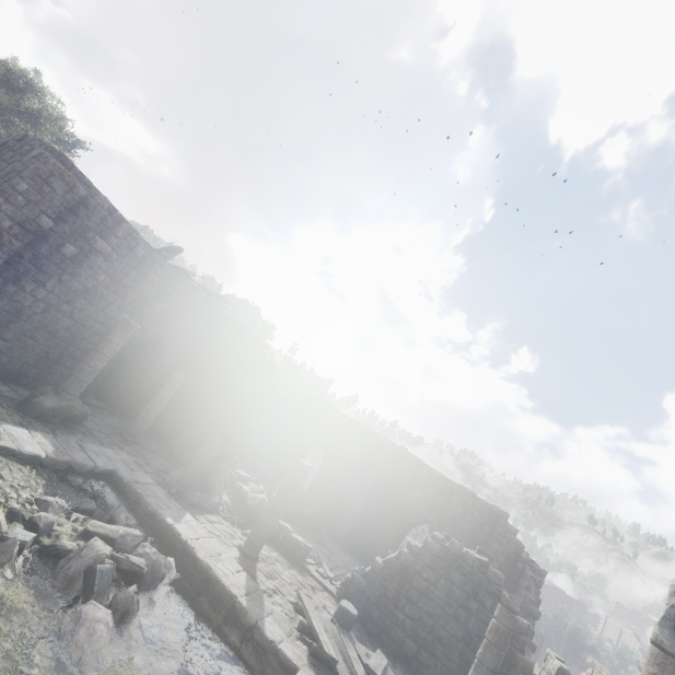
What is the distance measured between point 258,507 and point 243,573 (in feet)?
16.4

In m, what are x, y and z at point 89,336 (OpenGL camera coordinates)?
(-9.92, 0.02, -14.09)

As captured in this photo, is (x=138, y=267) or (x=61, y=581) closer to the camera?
(x=61, y=581)

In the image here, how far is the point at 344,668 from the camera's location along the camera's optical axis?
749cm

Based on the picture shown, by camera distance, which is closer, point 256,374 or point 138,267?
point 138,267

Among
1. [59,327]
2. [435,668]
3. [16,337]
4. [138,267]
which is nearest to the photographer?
[435,668]

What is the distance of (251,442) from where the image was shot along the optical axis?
85.3ft

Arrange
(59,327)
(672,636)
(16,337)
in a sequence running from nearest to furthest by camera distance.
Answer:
1. (672,636)
2. (16,337)
3. (59,327)

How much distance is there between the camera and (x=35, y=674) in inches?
176

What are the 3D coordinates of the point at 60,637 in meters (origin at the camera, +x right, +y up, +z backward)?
(-4.04, -4.39, -5.14)

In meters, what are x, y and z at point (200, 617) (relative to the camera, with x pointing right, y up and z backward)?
(-2.93, -6.02, -7.53)

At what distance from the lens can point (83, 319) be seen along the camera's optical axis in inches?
537

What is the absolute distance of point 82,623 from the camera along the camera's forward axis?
5346 mm

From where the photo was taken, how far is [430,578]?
12.0 m

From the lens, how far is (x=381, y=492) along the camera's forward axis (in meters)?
22.4

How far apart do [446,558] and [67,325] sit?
16.2 metres

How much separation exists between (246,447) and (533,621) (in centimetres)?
1918

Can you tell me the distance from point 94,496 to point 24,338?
6.84 m

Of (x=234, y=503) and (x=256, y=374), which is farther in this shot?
(x=256, y=374)

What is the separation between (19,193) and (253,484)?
43.2ft

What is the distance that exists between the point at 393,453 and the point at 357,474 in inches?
111

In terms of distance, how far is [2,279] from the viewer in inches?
439

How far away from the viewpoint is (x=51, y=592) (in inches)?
224
